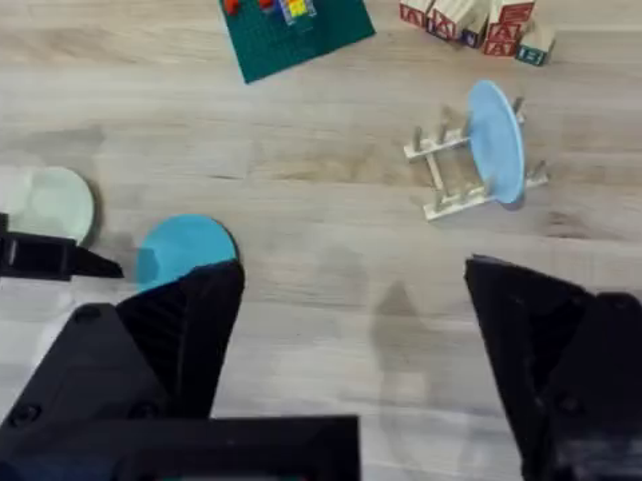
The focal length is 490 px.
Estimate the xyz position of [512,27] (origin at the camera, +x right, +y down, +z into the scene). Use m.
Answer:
(0.189, -0.211, 0.468)

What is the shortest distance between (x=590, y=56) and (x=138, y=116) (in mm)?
515

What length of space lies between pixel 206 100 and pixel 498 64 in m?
0.333

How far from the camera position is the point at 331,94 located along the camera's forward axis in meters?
0.552

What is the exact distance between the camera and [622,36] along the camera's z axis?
0.498 meters

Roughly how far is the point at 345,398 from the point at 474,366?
0.433 feet

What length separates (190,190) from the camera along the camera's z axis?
567 millimetres

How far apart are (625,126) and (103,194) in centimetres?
57.9

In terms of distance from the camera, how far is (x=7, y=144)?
2.050 ft

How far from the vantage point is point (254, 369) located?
519 mm

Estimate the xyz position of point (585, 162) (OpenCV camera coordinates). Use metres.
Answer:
(0.271, -0.080, 0.486)

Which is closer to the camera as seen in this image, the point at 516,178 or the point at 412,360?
the point at 516,178

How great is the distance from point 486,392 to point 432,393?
5.2 centimetres

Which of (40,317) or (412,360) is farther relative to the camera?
(40,317)

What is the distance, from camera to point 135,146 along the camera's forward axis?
59.0 centimetres

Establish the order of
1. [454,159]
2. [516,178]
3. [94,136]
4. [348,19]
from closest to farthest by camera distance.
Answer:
[516,178] → [454,159] → [348,19] → [94,136]

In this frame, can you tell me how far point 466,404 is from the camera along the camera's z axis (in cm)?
47.2

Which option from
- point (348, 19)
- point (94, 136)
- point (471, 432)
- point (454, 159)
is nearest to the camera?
point (471, 432)

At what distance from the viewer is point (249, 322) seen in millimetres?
528

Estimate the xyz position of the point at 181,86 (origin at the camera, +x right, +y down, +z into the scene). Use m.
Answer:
(-0.166, -0.184, 0.591)

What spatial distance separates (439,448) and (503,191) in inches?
10.01

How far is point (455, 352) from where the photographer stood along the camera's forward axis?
482 millimetres

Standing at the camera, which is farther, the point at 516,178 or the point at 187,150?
the point at 187,150
